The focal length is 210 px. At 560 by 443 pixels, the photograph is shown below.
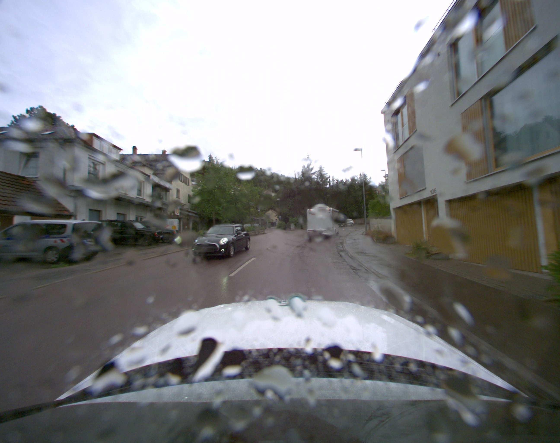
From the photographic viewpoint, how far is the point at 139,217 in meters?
20.8

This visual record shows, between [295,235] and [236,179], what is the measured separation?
26.7 ft

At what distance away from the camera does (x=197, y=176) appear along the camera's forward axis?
16.4 metres

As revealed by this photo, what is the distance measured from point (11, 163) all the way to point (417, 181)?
79.7 feet

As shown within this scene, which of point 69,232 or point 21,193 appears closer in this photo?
point 69,232

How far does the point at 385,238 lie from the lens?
42.8ft

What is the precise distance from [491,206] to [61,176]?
21.5m

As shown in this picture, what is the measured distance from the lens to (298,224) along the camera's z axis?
34.4 metres

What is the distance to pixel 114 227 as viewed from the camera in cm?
1425

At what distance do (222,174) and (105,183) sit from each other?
916 cm

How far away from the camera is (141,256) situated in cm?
893

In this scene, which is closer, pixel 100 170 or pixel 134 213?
pixel 100 170

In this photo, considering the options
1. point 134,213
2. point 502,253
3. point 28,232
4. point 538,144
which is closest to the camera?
point 538,144

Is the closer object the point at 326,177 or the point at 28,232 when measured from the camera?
the point at 28,232

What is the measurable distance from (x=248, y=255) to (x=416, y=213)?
9009 mm

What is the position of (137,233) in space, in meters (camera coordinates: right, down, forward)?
(-10.10, 0.87, 14.48)

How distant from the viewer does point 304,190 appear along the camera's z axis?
39.4 meters

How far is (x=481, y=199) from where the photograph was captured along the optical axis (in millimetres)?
6779

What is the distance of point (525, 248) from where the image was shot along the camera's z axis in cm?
549

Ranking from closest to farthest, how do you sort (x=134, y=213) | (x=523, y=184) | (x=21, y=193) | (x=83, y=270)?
(x=523, y=184)
(x=83, y=270)
(x=21, y=193)
(x=134, y=213)

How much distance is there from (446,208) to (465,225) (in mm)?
922

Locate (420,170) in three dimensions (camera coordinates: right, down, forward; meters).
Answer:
(6.62, -2.40, 10.16)

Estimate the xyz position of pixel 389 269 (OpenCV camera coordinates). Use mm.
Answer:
(3293, 1520, 6532)
